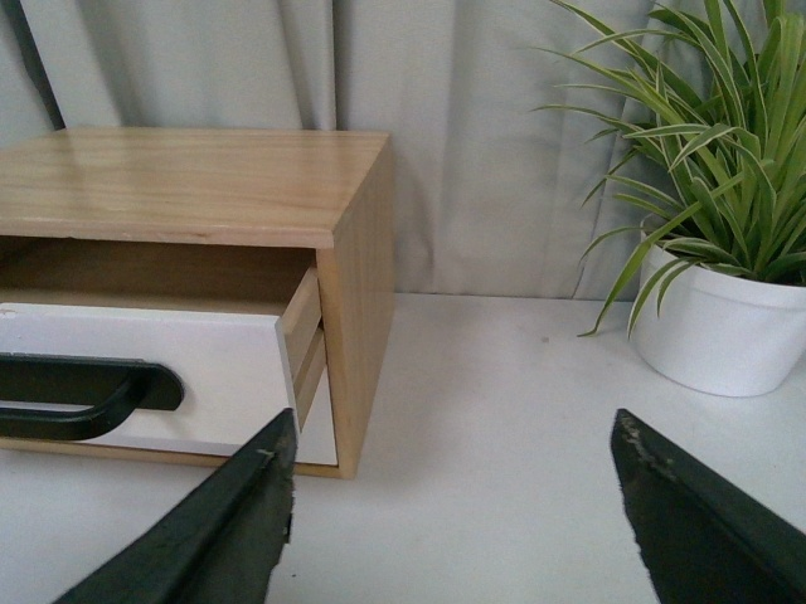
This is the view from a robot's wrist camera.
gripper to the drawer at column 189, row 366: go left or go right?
left
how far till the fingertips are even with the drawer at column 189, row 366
~4.6 inches
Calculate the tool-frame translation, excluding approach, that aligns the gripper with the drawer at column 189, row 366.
4.4 inches to the left; 3.0 inches down
